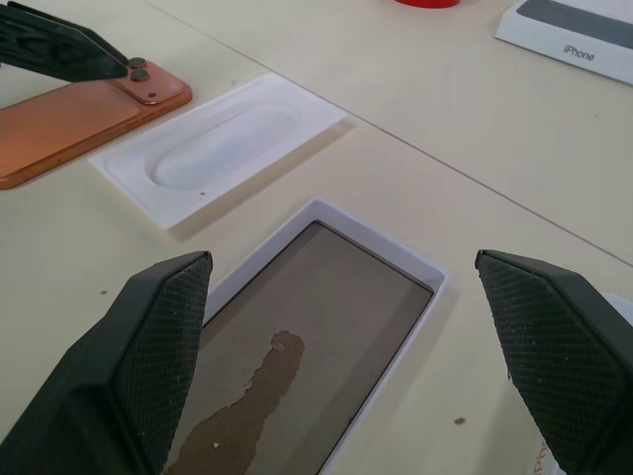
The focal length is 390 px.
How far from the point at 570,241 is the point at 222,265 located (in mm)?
190

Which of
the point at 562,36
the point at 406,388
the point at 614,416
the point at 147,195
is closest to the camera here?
the point at 614,416

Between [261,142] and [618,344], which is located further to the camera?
[261,142]

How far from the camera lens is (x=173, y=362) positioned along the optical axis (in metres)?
0.075

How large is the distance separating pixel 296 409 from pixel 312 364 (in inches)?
0.77

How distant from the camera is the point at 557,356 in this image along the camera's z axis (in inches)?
2.74

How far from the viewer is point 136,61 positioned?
30.5 centimetres

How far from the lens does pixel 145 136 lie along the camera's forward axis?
0.252m

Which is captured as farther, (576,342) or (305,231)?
(305,231)

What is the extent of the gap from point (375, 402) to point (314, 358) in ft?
0.102

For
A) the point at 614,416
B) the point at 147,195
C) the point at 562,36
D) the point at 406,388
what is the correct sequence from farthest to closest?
the point at 562,36, the point at 147,195, the point at 406,388, the point at 614,416

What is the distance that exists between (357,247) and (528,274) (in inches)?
5.19

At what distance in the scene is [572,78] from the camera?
13.12 inches

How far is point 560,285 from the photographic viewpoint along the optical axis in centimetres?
7.2

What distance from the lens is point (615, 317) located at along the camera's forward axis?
0.065m

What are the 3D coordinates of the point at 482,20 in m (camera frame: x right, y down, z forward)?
(0.171, -0.218, 0.387)

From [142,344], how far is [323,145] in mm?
207

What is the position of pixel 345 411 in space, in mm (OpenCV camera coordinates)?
(14, 70, 156)

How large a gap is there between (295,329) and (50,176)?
17.9 centimetres

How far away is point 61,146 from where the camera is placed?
0.244m

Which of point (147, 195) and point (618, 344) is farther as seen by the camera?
point (147, 195)

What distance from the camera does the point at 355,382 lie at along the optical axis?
0.164 meters

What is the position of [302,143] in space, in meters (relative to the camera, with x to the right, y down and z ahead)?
(-0.006, -0.061, 0.255)
